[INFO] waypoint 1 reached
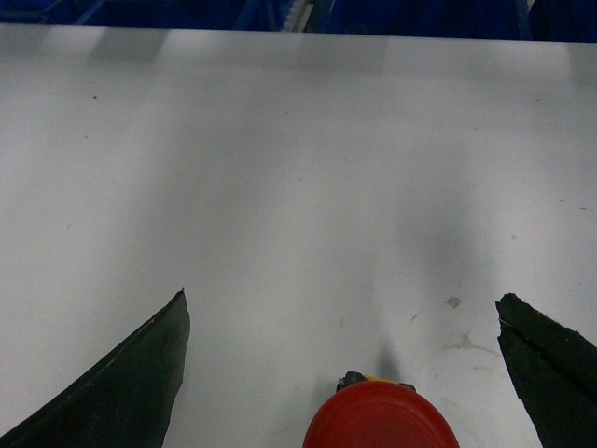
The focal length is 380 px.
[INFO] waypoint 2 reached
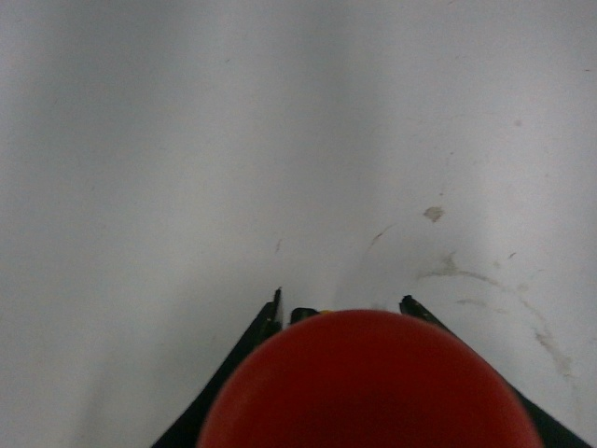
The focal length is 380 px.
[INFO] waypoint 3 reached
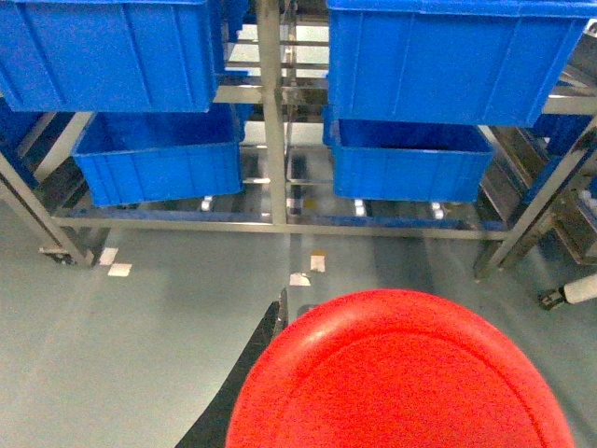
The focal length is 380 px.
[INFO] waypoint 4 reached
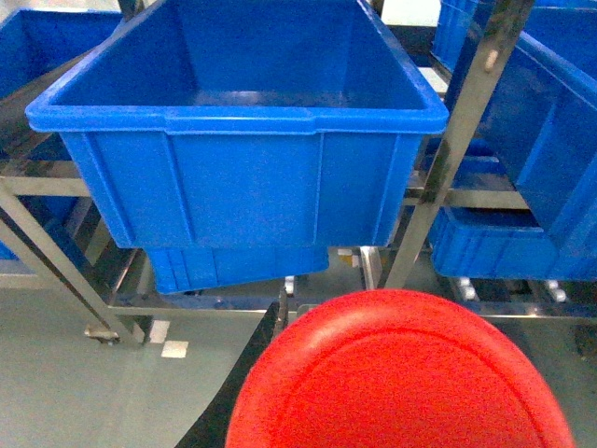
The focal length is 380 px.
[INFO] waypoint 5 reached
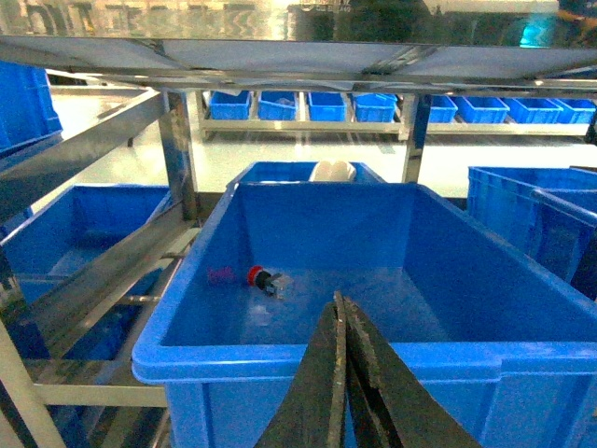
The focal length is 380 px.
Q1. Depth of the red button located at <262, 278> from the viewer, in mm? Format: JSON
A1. {"estimate_mm": 649}

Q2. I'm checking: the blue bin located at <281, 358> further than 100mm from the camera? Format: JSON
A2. {"estimate": true}

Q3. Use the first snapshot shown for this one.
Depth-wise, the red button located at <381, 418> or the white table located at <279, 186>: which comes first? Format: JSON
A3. {"estimate": "red button"}

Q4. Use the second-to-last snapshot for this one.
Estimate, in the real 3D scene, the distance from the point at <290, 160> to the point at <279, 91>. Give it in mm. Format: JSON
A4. {"estimate_mm": 475}

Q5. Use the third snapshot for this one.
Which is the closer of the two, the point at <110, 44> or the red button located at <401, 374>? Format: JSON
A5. {"estimate": "red button located at <401, 374>"}

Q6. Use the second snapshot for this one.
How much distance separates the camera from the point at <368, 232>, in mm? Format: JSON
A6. {"estimate_mm": 115}

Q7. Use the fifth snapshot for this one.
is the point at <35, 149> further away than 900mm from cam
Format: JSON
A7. {"estimate": false}

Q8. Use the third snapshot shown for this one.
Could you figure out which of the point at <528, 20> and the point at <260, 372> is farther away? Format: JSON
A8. {"estimate": "point at <528, 20>"}

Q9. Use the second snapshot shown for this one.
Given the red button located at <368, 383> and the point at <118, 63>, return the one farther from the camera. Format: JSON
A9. {"estimate": "point at <118, 63>"}

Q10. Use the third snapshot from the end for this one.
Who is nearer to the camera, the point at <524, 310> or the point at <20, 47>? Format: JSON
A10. {"estimate": "point at <20, 47>"}

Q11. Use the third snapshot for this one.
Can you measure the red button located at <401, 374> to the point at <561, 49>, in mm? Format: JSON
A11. {"estimate_mm": 601}

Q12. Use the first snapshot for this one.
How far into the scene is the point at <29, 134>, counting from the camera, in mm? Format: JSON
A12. {"estimate_mm": 240}

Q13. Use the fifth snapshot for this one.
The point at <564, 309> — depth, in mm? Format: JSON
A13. {"estimate_mm": 318}

